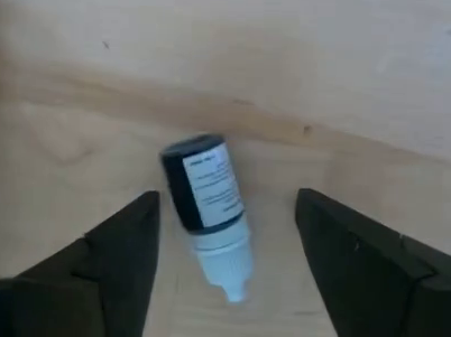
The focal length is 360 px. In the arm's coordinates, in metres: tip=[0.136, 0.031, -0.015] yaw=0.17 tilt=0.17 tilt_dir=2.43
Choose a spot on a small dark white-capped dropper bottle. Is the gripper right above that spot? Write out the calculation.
Small dark white-capped dropper bottle: at (209, 213)
Going straight down, the gripper lands at: (228, 202)
Gap right in the image: about -0.004 m
Gap up in the image: about 0.004 m
Image right, in the arm's axes = (cos(yaw), sin(yaw)) = (cos(0.17), sin(0.17)) = (0.986, 0.169)
Image up, in the arm's axes = (-sin(yaw), cos(yaw)) = (-0.169, 0.986)
Move = gap right * image right + gap up * image up = -0.004 * (0.986, 0.169) + 0.004 * (-0.169, 0.986) = (-0.005, 0.003) m
New position = tip + move = (0.136, 0.031) + (-0.005, 0.003) = (0.131, 0.034) m
Length of the move = sqrt((-0.005)^2 + 0.003^2) = 0.006 m
Lined up (within 0.02 m)? 0.006 < 0.02, so yes
